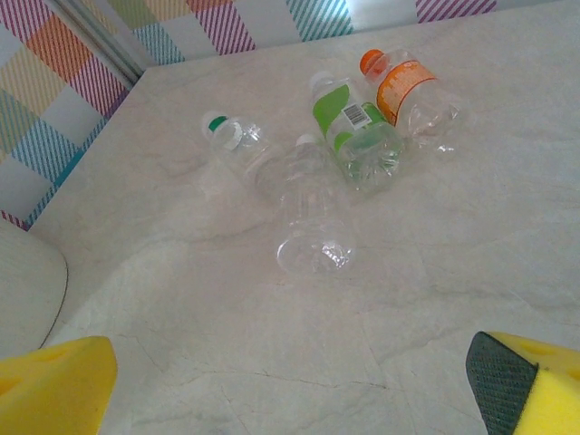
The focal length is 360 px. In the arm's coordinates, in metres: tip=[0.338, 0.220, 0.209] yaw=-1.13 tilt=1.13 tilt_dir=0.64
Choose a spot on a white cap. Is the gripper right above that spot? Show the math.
White cap: at (321, 76)
Spot straight below the gripper: (404, 427)
Offset right in the picture: about -0.018 m
Offset up in the picture: about 0.340 m
Picture right, in the arm's axes = (cos(yaw), sin(yaw)) = (cos(-1.13), sin(-1.13)) = (0.427, -0.904)
Picture up, in the arm's axes = (-sin(yaw), cos(yaw)) = (0.904, 0.427)
Move = offset right * picture right + offset up * picture up = -0.018 * (0.427, -0.904) + 0.340 * (0.904, 0.427) = (0.300, 0.161) m
New position = tip + move = (0.338, 0.220) + (0.300, 0.161) = (0.638, 0.381) m
Length of the move = sqrt(0.300^2 + 0.161^2) = 0.340 m
Lined up (within 0.02 m)? 0.340 >= 0.02, so no
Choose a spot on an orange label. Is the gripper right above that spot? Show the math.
Orange label: at (408, 74)
Spot straight below the gripper: (404, 427)
Offset right in the picture: about 0.066 m
Offset up in the picture: about 0.271 m
Picture right, in the arm's axes = (cos(yaw), sin(yaw)) = (cos(-1.13), sin(-1.13)) = (0.427, -0.904)
Picture up, in the arm's axes = (-sin(yaw), cos(yaw)) = (0.904, 0.427)
Move = offset right * picture right + offset up * picture up = 0.066 * (0.427, -0.904) + 0.271 * (0.904, 0.427) = (0.273, 0.056) m
New position = tip + move = (0.338, 0.220) + (0.273, 0.056) = (0.611, 0.276) m
Length of the move = sqrt(0.273^2 + 0.056^2) = 0.279 m
Lined up (within 0.02 m)? 0.279 >= 0.02, so no
